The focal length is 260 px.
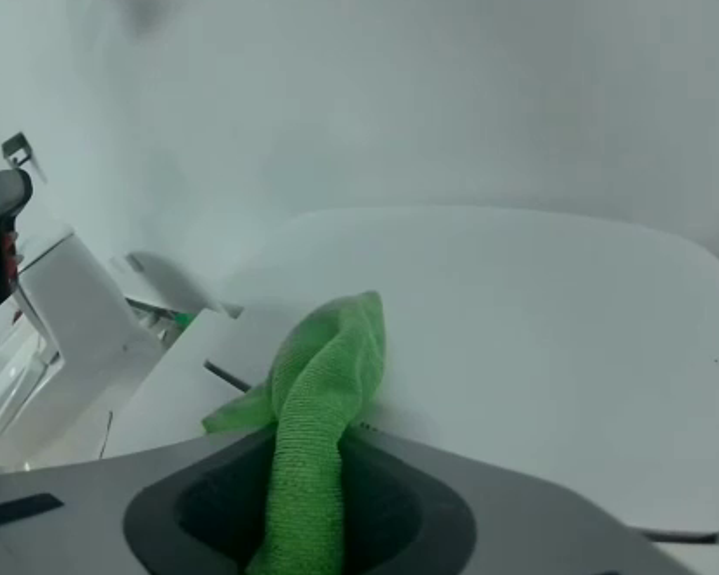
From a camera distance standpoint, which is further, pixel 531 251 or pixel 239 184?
pixel 239 184

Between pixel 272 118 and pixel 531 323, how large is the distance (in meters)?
0.36

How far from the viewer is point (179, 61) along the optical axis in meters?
0.26

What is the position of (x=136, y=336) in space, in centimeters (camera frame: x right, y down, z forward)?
(-64.2, 14.7, 58.5)

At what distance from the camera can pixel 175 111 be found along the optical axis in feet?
1.06

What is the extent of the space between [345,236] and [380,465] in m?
0.19

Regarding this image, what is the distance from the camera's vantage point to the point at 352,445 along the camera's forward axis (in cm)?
8.8

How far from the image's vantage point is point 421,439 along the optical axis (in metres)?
0.11

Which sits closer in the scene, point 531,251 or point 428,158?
point 531,251

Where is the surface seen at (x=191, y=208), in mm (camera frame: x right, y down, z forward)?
(-360, -177, 485)

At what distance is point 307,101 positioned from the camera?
280 millimetres

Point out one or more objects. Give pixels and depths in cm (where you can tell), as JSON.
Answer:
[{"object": "lid", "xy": [560, 352]}, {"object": "green cloth", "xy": [312, 439], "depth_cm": 9.1}]

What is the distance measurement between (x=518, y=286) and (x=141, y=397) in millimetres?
280

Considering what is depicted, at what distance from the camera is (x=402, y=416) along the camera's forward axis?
0.12m

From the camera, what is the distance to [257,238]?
48.6 centimetres

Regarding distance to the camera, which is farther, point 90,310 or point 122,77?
point 90,310

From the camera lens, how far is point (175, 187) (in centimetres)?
45.2

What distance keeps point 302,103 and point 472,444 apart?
36.5cm
